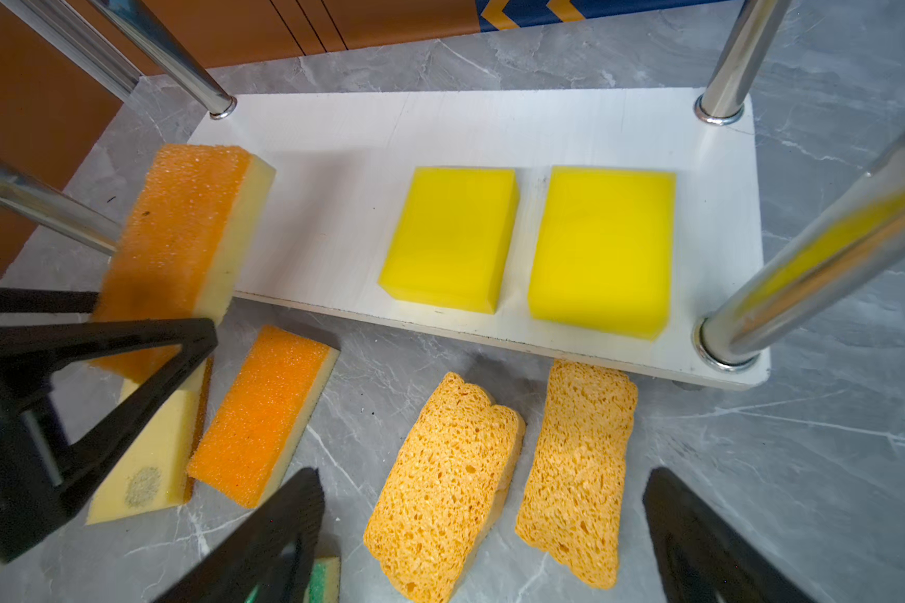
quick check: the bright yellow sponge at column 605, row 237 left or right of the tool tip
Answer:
right
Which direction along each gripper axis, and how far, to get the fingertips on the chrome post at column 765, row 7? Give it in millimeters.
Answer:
148mm to the right; 126mm up; 161mm forward
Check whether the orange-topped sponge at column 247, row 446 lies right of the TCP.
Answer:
nope
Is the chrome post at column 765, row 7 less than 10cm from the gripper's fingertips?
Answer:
nope
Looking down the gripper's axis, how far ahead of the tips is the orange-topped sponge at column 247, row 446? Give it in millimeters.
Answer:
roughly 124mm
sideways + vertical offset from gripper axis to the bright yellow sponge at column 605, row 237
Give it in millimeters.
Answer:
66mm to the right; 23mm up
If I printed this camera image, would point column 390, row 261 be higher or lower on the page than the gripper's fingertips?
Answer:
higher
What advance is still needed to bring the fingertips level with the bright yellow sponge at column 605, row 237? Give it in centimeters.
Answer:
roughly 11.9cm
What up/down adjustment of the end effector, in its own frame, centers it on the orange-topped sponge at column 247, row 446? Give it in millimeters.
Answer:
132mm down
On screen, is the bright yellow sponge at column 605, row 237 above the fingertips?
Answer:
yep
